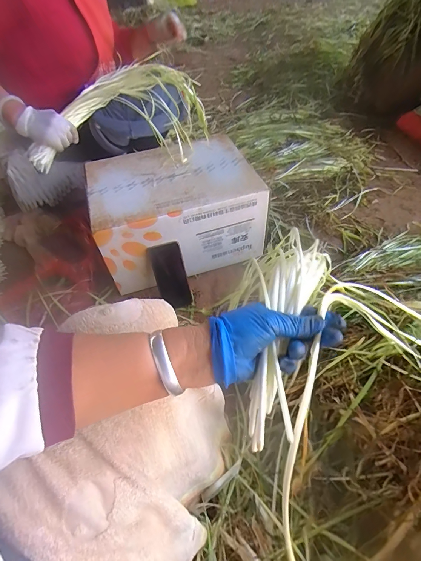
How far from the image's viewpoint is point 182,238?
75.4cm

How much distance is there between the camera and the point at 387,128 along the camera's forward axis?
138.8cm

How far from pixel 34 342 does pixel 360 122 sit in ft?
5.427

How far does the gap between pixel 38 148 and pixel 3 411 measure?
0.715 meters

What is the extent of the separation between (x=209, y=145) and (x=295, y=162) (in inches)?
16.88

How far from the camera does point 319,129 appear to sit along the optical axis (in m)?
1.325

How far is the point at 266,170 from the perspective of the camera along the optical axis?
1098 millimetres

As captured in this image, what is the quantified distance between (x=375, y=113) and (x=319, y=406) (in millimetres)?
1570

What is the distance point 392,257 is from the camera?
75.5 centimetres

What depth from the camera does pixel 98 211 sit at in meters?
0.711

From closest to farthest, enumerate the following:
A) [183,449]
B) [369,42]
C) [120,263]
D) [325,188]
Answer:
[183,449], [120,263], [325,188], [369,42]

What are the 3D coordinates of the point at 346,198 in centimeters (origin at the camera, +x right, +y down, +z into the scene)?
(48.7, -29.5, 107.8)

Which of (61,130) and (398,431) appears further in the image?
(61,130)

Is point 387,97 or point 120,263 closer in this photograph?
point 120,263

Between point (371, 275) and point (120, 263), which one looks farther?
point (120, 263)

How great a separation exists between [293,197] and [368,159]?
42.1 centimetres

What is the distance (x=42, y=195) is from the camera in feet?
3.235

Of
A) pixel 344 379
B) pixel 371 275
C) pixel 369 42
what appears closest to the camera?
pixel 344 379

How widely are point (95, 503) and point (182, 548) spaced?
17.1 cm

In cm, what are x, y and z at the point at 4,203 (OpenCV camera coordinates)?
(-76.6, -28.7, 111.9)

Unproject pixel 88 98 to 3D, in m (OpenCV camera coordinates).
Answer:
(-0.310, -0.464, 0.766)

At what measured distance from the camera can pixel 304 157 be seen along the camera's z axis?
1162mm

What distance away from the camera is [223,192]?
2.420 feet
